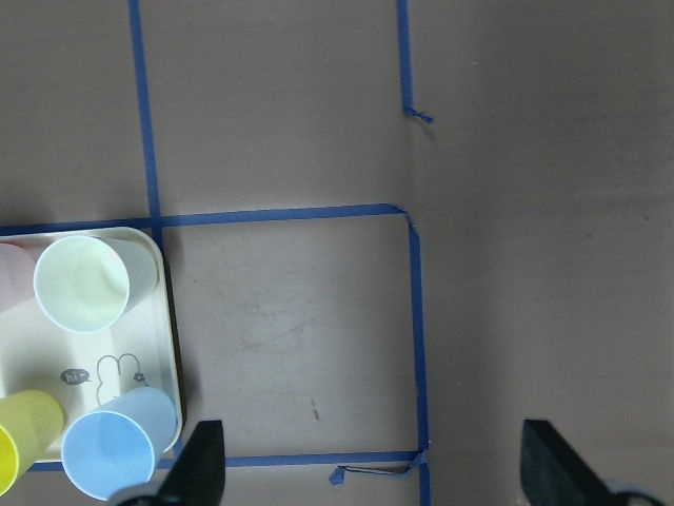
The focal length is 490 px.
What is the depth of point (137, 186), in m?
0.458
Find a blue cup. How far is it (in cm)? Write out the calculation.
Position in the image: (113, 448)
Opposite edges: (103, 405), (142, 483)
Apparent size = sqrt((142 - 103)**2 + (483 - 405)**2) = 87 px
True size ~ 7.6 cm
Depth = focal length * true size / apparent size = 490 * 7.6 / 87 = 42.8 cm
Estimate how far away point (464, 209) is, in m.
0.450
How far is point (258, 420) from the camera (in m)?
0.478
